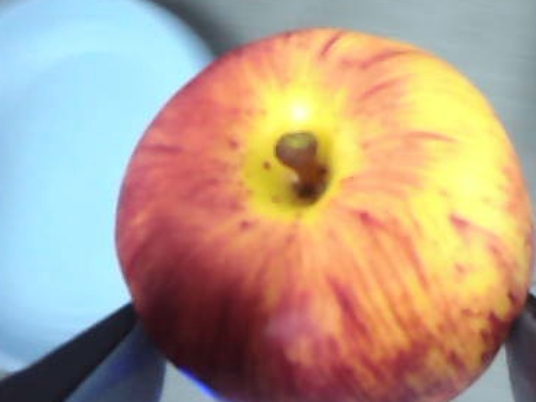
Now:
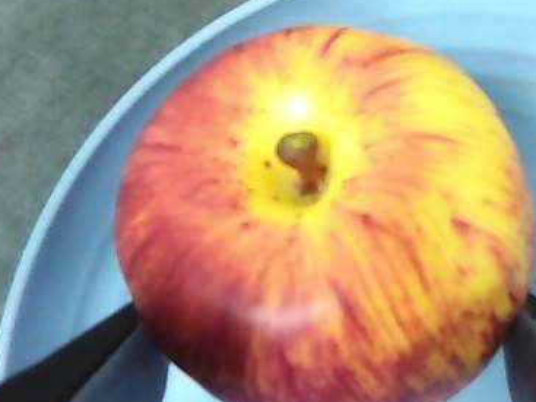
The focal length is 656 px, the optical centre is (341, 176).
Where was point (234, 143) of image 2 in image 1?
moved
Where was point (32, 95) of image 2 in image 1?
out of view
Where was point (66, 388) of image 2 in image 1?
on the gripper
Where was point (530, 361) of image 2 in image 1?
on the gripper
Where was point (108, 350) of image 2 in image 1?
on the gripper
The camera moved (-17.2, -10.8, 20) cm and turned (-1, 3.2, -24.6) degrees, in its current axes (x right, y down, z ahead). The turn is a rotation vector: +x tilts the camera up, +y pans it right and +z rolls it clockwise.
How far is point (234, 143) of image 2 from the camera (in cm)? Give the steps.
In image 1: it moved, so can't triangulate
Depth ≈ 10.3 cm
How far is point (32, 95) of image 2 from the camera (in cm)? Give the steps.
In image 1: out of view, so can't triangulate
Depth ≈ 18.6 cm
